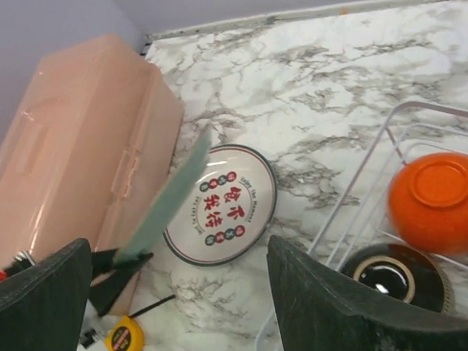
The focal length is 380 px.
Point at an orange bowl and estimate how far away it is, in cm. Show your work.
Location: (443, 199)
Edge pixels: (442, 152), (442, 254)
Size in the image = 254 - 152 = 102 px
True size ~ 10.3 cm
Depth = focal length * true size / size in the image = 380 * 10.3 / 102 = 38.4 cm
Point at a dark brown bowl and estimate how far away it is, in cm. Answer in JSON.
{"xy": [397, 276], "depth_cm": 34.8}
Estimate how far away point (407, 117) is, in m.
0.49
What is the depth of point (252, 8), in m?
0.73
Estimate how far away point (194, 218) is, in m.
0.61
